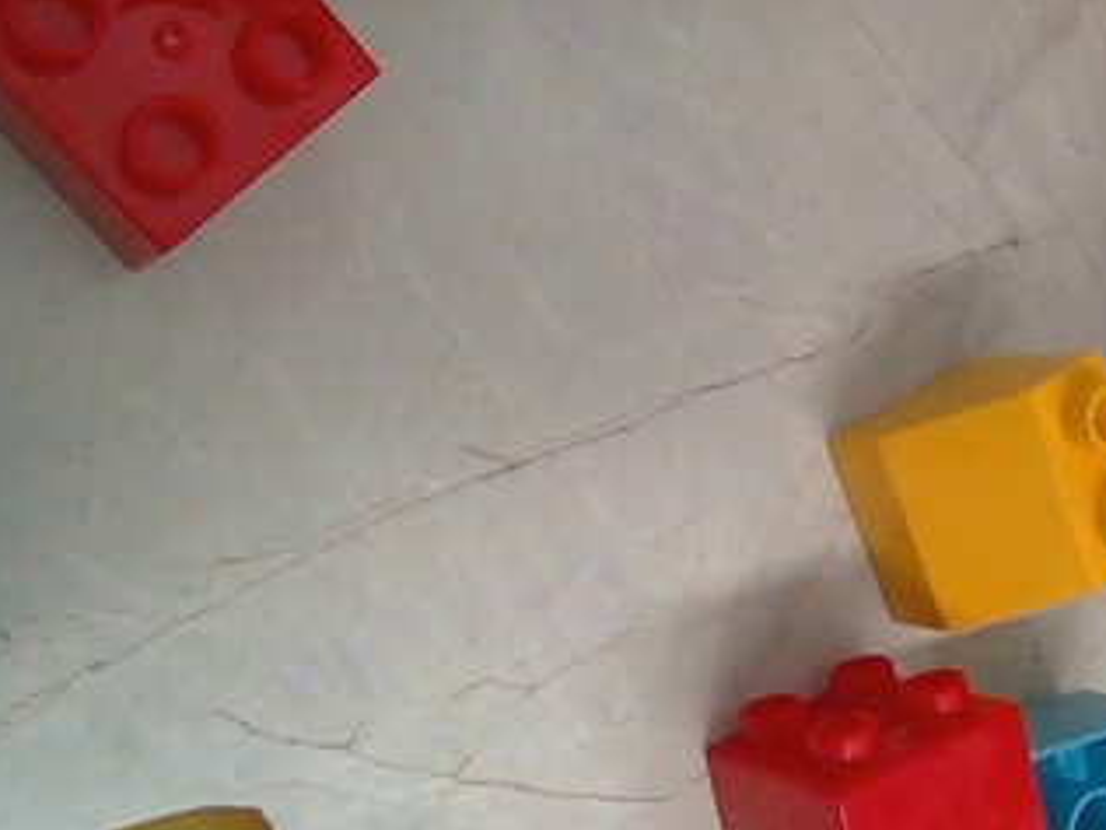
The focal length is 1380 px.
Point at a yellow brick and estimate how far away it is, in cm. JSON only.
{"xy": [1002, 499], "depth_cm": 19.4}
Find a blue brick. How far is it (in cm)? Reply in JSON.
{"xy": [1104, 768], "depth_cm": 21.3}
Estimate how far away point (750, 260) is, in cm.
20.1
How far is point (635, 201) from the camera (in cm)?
19.1
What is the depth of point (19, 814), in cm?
14.6
